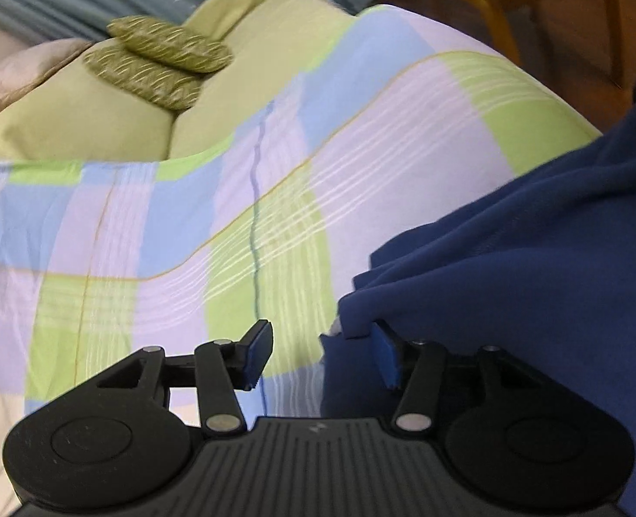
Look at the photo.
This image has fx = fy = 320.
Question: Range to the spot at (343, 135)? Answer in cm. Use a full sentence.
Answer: The spot at (343, 135) lies at roughly 23.7cm from the camera.

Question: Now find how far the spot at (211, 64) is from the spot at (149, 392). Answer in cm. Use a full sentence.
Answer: A straight line from the spot at (149, 392) to the spot at (211, 64) would be 90.4cm long.

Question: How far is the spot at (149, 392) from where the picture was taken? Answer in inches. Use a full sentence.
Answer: Seen from the camera, the spot at (149, 392) lies at a depth of 2.7in.

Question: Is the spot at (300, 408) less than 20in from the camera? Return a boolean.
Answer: true

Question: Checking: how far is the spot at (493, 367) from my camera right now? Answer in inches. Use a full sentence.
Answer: Along the camera's viewing axis, the spot at (493, 367) is 3.1in out.

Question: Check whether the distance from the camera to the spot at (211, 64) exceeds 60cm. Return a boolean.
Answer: true

